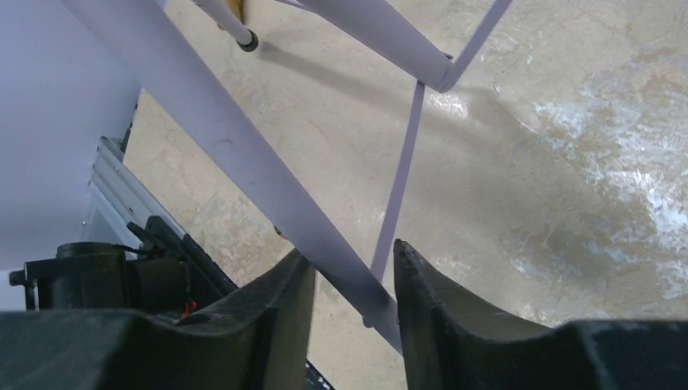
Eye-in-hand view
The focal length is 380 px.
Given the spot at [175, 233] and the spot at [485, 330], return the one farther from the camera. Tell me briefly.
the spot at [175, 233]

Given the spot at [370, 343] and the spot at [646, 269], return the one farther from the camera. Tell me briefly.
the spot at [370, 343]

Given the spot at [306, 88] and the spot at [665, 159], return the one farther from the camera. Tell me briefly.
the spot at [306, 88]

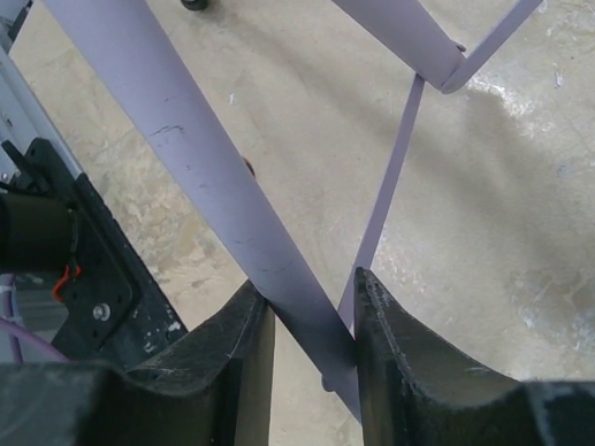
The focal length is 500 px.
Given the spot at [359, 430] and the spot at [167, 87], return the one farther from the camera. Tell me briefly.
the spot at [359, 430]

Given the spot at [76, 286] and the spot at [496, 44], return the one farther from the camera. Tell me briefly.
the spot at [76, 286]

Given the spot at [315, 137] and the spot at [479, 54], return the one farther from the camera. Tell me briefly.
the spot at [315, 137]

